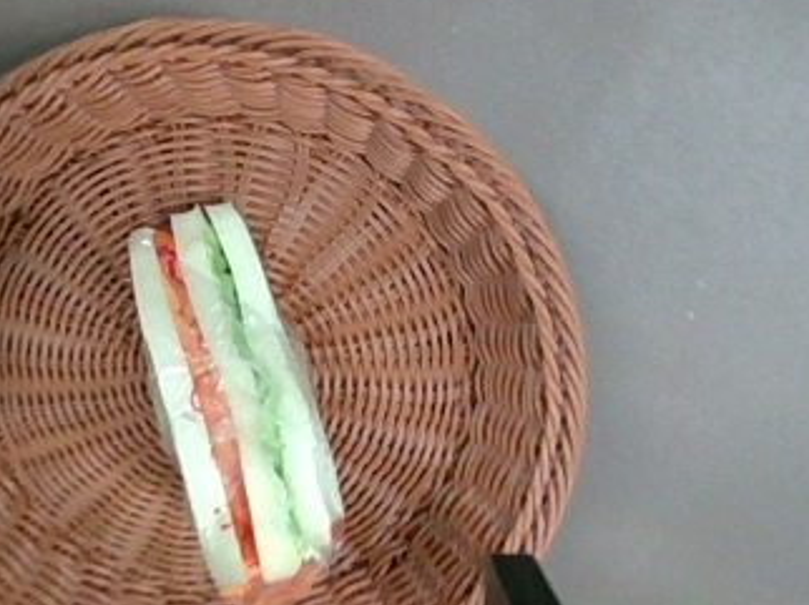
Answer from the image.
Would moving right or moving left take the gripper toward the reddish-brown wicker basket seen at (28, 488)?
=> left
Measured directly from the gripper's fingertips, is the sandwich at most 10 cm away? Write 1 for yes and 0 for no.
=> 0
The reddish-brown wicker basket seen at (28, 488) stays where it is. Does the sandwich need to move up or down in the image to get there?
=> down
